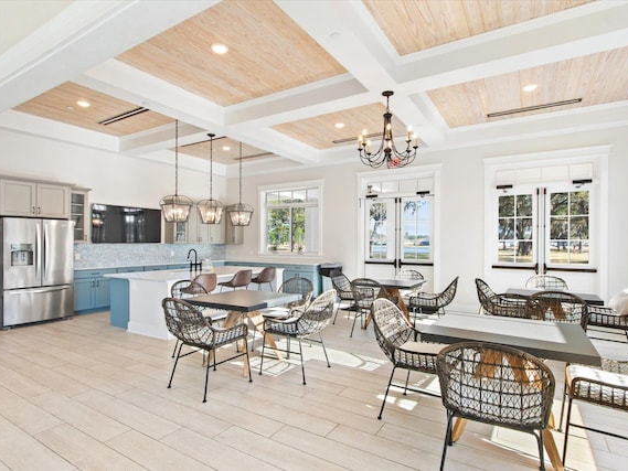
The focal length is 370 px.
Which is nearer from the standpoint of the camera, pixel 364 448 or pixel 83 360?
pixel 364 448

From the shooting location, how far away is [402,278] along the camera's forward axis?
6.39 metres

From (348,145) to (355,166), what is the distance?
50 cm

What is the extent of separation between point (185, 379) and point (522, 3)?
4473mm

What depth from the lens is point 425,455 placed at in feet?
7.57

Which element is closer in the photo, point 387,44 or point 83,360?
point 387,44

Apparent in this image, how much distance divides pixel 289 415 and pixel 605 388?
6.90 feet

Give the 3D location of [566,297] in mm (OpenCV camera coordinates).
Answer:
(2632, 642, 3747)

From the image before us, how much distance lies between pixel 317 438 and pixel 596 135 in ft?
19.5

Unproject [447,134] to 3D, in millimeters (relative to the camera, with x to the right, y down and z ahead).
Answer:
(2376, -1805, 6461)

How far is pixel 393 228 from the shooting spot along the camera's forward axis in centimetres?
738

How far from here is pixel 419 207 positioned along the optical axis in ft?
23.3

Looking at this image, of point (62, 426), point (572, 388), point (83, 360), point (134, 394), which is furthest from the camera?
point (83, 360)

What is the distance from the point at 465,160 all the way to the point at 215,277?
468 centimetres

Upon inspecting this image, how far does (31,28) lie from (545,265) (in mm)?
7147

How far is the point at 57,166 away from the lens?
6.62 m

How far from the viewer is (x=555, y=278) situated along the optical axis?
5114mm

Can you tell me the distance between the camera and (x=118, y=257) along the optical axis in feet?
24.7

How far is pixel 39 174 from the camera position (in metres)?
6.39

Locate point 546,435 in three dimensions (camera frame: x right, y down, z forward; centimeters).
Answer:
(140, 119, 216)

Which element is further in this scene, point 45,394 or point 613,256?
point 613,256

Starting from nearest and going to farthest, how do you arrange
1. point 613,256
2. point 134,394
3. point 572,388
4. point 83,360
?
point 572,388, point 134,394, point 83,360, point 613,256

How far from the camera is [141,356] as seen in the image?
4317 mm
